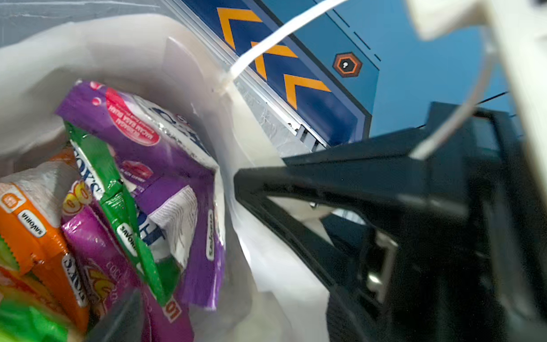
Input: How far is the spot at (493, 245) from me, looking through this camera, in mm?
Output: 87 mm
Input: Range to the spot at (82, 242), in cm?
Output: 21.4 cm
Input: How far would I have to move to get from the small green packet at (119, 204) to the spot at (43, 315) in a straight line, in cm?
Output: 6.7 cm
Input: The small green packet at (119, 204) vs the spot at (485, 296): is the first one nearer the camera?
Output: No
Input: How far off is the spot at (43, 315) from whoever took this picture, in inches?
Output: 6.3 in
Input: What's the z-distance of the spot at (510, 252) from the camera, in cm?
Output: 8.5 cm
